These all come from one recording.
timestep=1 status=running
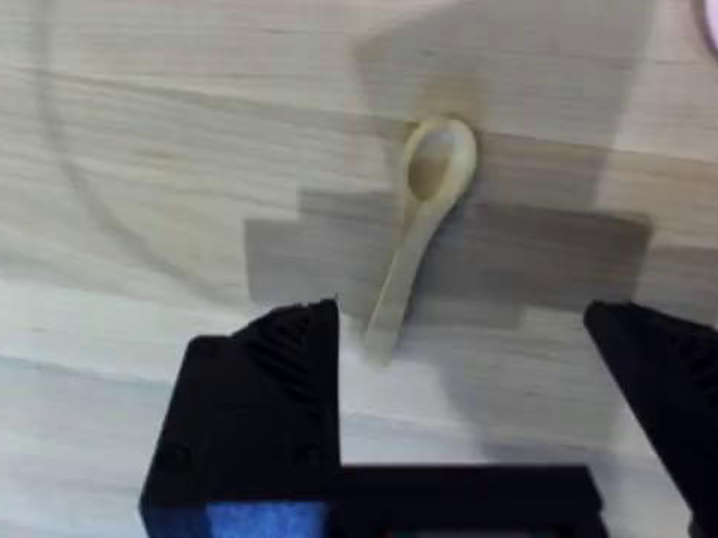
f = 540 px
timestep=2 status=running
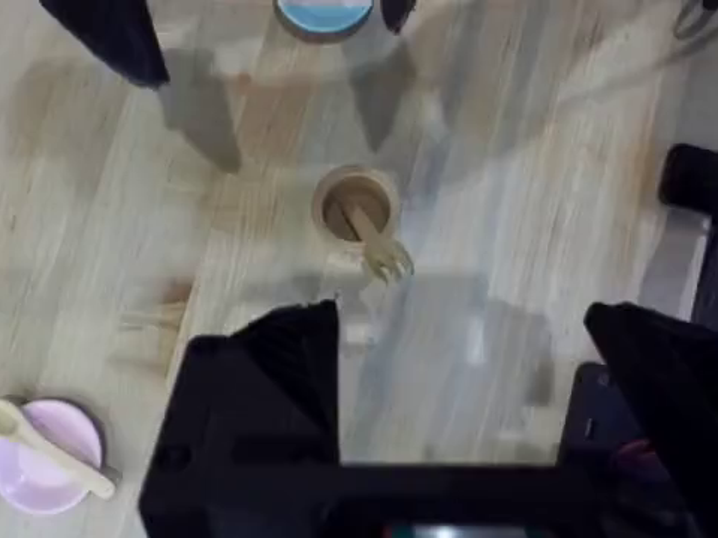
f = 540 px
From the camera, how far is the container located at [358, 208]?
Around 0.368 m.
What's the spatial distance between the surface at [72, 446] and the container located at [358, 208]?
approx 0.260 m
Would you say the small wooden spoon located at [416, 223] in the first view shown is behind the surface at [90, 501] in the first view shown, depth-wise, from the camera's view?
no
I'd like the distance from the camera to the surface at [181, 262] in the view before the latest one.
0.217 m from the camera.
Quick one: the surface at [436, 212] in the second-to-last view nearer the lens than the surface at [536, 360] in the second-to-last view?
yes
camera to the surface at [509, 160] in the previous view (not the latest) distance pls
Maybe 0.186 m.
